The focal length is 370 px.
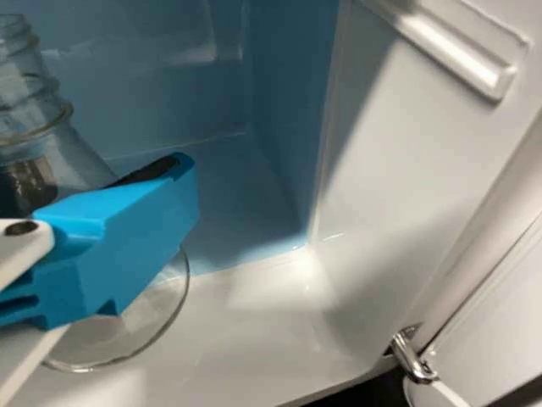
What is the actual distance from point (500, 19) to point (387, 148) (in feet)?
0.16

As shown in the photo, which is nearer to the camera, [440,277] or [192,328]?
[440,277]

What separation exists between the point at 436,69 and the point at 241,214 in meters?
0.14

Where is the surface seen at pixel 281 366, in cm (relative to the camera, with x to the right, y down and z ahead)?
(0.4, 7.3, 16.6)

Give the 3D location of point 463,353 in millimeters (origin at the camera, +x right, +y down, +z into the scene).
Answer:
(61, 48, 119)

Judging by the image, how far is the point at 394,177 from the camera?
0.12 metres

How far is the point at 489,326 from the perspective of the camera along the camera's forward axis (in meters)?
0.11

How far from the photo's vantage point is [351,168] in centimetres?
14.1

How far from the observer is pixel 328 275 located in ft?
0.58

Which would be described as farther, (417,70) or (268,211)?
(268,211)

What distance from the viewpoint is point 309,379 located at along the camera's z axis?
0.16 m

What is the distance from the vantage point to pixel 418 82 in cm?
9.9

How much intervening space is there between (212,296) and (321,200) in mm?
73

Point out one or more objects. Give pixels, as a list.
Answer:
- flask [30,102]

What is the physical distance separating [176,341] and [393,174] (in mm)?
122

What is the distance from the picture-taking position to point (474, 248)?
101 millimetres

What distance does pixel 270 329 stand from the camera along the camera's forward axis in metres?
0.17

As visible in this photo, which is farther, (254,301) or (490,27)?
(254,301)
